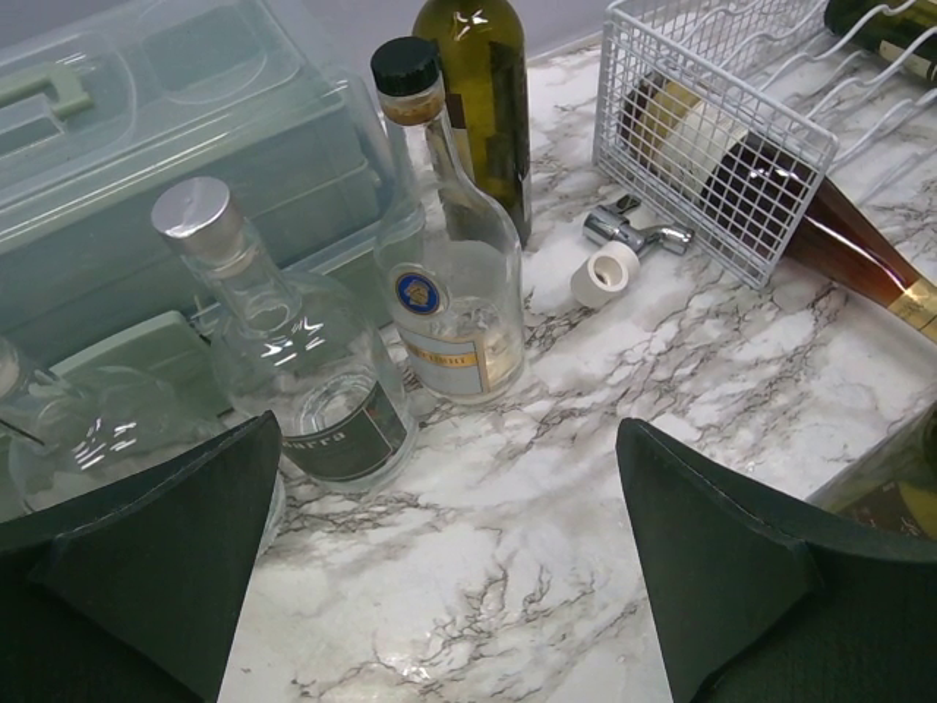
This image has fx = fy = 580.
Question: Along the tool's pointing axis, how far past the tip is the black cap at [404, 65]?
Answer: 16.4 cm

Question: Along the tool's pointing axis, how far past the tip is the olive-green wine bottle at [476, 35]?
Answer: 28.8 cm

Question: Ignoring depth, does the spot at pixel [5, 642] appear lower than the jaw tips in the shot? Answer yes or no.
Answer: yes

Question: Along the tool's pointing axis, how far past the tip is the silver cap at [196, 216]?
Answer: 10.7 cm

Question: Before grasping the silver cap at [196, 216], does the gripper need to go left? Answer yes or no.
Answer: yes

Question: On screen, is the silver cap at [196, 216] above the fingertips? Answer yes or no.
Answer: yes

